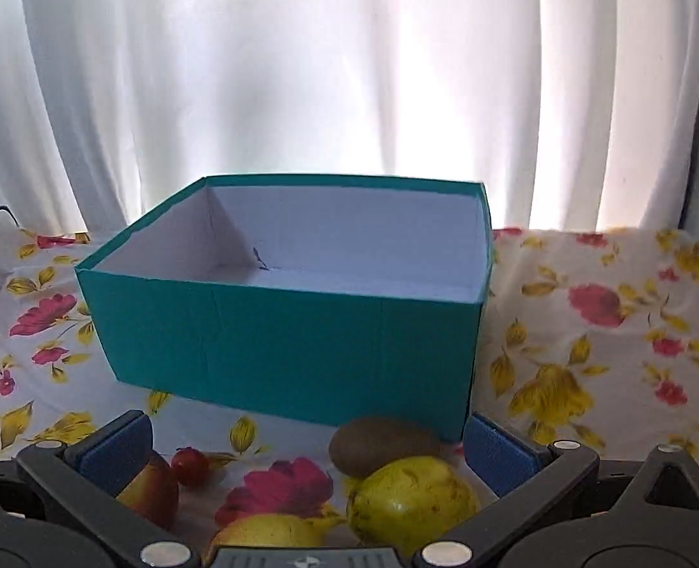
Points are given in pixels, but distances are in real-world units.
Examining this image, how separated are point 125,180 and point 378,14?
378 millimetres

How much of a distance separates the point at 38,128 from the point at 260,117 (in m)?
0.352

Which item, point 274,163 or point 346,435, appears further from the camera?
point 274,163

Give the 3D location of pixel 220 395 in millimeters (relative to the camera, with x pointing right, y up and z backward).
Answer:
(-93, -81, -330)

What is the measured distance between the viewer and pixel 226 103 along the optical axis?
511mm

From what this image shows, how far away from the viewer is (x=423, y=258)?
457 mm

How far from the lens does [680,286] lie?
445 mm

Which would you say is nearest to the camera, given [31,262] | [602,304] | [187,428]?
[187,428]

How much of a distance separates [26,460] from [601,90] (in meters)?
0.585

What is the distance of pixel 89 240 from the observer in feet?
1.929

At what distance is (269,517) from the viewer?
0.210 meters

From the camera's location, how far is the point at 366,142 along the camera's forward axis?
20.98 inches

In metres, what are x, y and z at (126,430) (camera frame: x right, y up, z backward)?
(-0.055, -0.036, -0.105)

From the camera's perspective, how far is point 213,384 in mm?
324

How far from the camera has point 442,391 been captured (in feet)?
0.910

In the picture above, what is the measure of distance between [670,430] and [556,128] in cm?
35.1

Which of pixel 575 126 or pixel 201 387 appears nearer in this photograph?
pixel 201 387

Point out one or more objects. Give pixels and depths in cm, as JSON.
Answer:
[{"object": "green pear", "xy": [412, 504], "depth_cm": 20.2}, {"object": "teal box", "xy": [293, 357], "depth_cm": 29.0}]
